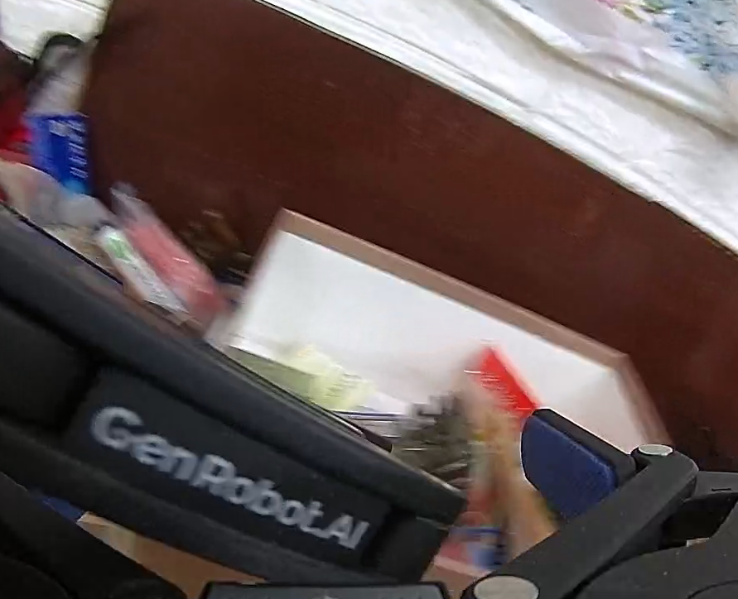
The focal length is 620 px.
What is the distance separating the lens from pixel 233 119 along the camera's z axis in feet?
1.587

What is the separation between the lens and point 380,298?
0.458 metres

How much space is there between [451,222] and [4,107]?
0.402 m

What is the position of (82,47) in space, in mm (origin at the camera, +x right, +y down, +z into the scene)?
(-250, -221, 469)

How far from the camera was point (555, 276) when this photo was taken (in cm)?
51.7

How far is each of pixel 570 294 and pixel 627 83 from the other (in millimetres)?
188

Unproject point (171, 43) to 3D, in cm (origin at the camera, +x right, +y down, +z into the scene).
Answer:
(-16.2, -21.1, 46.0)

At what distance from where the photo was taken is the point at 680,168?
49.7cm

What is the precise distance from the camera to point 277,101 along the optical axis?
0.475 metres

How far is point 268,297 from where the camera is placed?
460mm

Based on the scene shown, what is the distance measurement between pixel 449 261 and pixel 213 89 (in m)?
0.243

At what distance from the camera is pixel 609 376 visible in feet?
1.562

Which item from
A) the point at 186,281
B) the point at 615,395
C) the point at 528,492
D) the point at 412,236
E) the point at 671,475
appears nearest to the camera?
the point at 671,475

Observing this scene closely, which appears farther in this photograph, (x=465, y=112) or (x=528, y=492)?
(x=465, y=112)

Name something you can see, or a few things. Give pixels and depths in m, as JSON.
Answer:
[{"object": "box", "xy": [441, 299], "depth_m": 0.458}]

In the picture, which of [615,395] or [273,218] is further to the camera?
[273,218]

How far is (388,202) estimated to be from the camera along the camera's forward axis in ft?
1.650

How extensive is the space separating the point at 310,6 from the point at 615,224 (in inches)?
12.29
